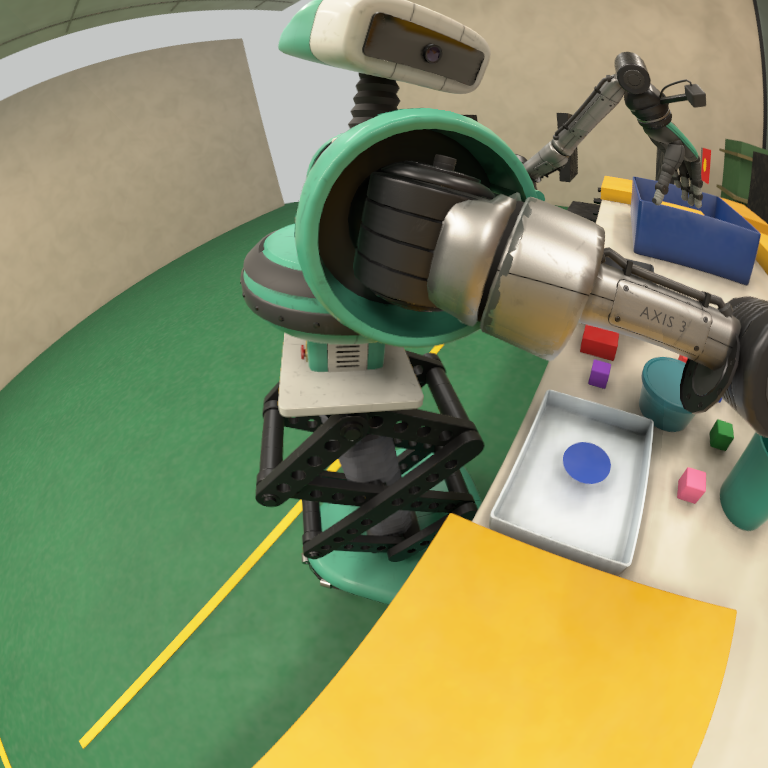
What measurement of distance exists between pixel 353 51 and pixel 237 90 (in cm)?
802.1

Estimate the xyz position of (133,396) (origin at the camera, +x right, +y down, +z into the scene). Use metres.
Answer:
(-1.841, 0.092, 2.175)

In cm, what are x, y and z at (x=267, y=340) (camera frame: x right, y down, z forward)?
(-80.5, -30.0, 236.4)

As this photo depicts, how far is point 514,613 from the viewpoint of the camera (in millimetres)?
208

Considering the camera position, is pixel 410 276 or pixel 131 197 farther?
pixel 131 197

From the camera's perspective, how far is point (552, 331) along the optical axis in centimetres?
19.5

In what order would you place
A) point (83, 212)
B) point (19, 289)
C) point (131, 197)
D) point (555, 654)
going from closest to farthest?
point (555, 654) < point (19, 289) < point (83, 212) < point (131, 197)

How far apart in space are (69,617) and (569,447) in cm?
200.1

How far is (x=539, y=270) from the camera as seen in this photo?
181 mm

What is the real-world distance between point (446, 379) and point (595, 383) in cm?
30.1

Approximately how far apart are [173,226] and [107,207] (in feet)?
4.475

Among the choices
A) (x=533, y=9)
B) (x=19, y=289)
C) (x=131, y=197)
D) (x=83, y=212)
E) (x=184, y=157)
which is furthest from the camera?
(x=184, y=157)

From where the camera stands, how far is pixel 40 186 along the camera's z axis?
3.002 meters

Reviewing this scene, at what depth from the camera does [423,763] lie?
134 mm

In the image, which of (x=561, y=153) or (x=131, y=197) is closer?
(x=561, y=153)

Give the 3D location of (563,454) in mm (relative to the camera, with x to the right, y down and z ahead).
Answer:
(212, 83, 379)

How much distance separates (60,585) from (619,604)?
2143mm

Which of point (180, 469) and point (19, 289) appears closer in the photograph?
point (180, 469)

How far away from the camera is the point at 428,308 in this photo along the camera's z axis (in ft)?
0.794

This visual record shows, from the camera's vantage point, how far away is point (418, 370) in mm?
735

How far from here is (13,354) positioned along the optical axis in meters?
3.405

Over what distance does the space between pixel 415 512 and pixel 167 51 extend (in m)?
7.993

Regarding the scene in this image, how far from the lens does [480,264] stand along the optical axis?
7.59 inches
